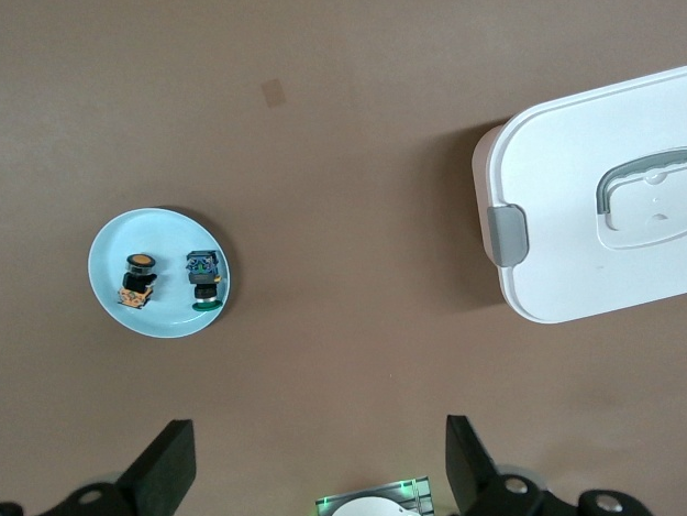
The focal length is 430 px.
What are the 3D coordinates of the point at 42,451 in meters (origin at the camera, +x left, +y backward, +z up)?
(0.474, -0.667, -0.304)

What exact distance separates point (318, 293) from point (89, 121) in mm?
361

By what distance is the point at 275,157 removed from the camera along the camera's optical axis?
0.55 metres

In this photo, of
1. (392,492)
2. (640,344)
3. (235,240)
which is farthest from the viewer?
(392,492)

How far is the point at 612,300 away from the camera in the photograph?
0.45 m

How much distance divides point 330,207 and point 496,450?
1.610ft

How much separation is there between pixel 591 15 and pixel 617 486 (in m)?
0.75

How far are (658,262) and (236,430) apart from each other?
0.61m

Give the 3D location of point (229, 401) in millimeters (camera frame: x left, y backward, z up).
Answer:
(176, -652, -220)

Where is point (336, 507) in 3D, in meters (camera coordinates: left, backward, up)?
(0.011, -0.717, -0.426)

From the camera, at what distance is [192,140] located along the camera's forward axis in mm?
539

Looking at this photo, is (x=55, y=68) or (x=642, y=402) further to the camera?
(x=642, y=402)

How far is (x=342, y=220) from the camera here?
0.58 meters

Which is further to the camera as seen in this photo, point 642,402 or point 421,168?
point 642,402

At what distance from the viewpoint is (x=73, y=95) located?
519 millimetres

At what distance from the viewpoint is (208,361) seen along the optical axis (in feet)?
2.07

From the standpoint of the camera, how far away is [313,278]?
23.58 inches

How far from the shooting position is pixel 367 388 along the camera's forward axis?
2.146 ft

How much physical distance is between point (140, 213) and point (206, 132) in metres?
0.14

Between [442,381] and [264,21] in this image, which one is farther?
[442,381]

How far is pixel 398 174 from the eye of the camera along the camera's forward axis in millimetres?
560

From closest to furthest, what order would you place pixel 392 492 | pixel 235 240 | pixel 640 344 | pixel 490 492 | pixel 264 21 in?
pixel 490 492, pixel 264 21, pixel 235 240, pixel 640 344, pixel 392 492

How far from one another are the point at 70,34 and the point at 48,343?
414 mm
